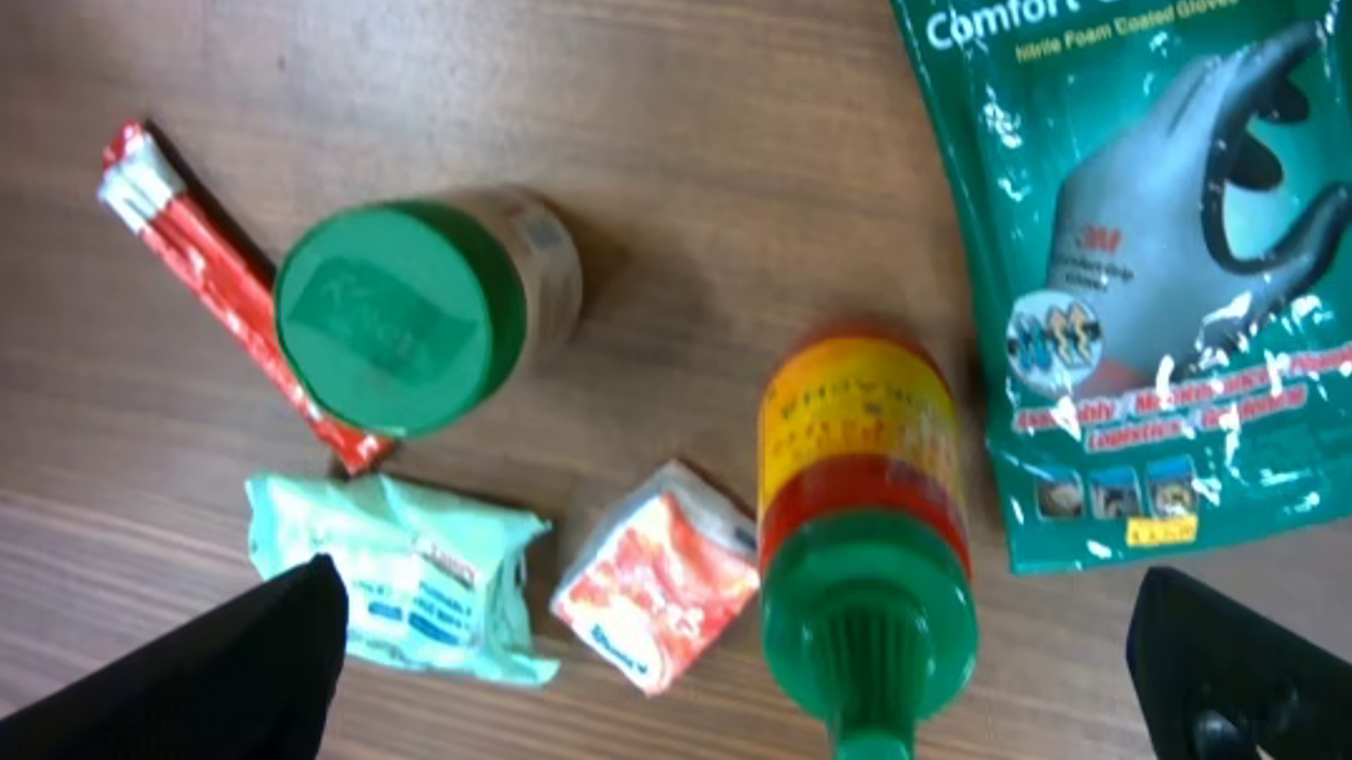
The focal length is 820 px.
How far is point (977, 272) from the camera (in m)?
0.268
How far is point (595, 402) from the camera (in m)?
0.310
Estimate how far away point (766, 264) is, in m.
0.291
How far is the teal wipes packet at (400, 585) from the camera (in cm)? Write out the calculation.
Physical size ≈ 6.7 cm
Edge pixels: (390, 665), (414, 486)
Size in pixels = √((414 - 390)² + (665 - 486)²) = 181 px
Depth = focal length · physical size / size in pixels = 820 · 6.7 / 181 = 30.4 cm
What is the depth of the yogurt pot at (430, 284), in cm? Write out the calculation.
Physical size ≈ 6.3 cm
Edge pixels: (415, 198), (446, 425)
Size in pixels = √((446 - 415)² + (425 - 198)²) = 229 px
Depth = focal length · physical size / size in pixels = 820 · 6.3 / 229 = 22.6 cm
